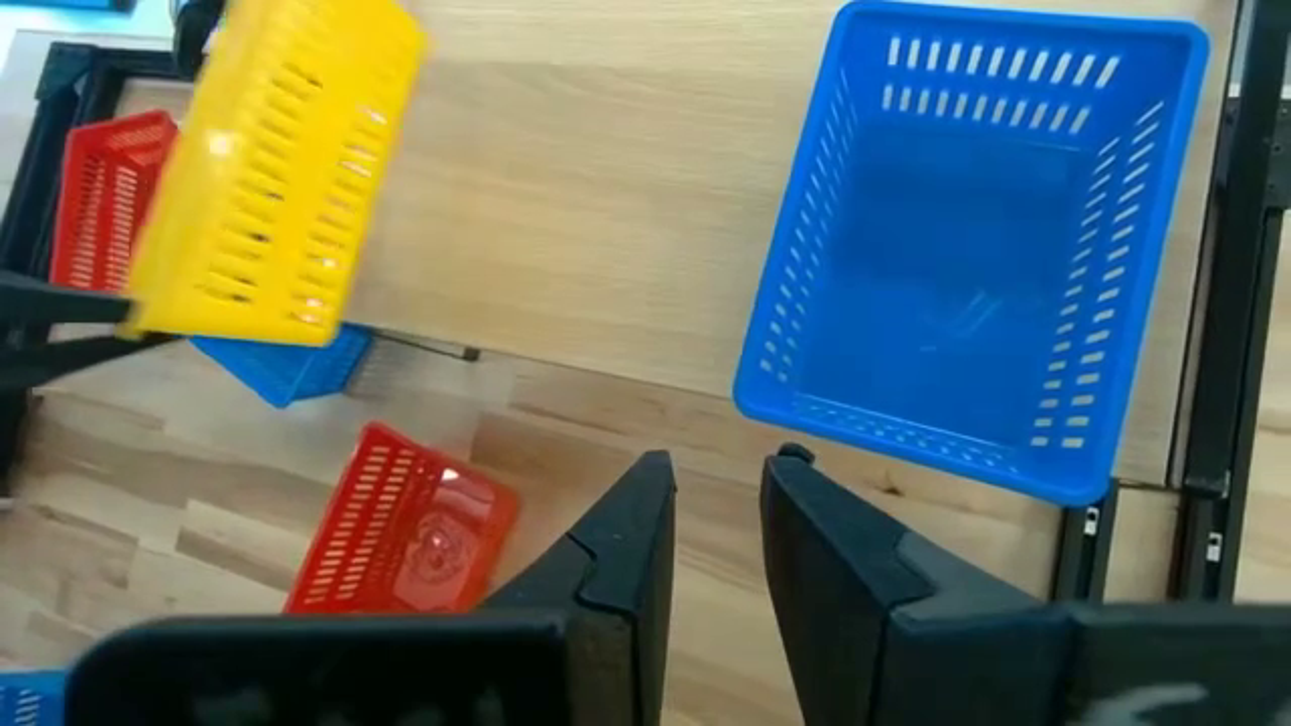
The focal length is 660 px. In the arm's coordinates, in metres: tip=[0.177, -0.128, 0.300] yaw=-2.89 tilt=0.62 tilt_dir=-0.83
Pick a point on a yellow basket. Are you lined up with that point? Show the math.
Yellow basket: at (253, 230)
Where the gripper would land if it went straight down: (812, 481)
Error right in the picture ~ -0.215 m
Error up in the picture ~ 0.101 m
Picture right, in the arm's axes = (cos(yaw), sin(yaw)) = (cos(-2.89), sin(-2.89)) = (-0.969, -0.249)
Picture up, in the arm's axes = (-sin(yaw), cos(yaw)) = (0.249, -0.969)
Move = error right * picture right + error up * picture up = -0.215 * (-0.969, -0.249) + 0.101 * (0.249, -0.969) = (0.233, -0.044) m
Goal = tip + move = (0.177, -0.128) + (0.233, -0.044) = (0.410, -0.172) m
Length of the move = sqrt(0.233**2 + (-0.044)**2) = 0.237 m
Lined up (within 0.02 m)? 0.237 >= 0.02, so no
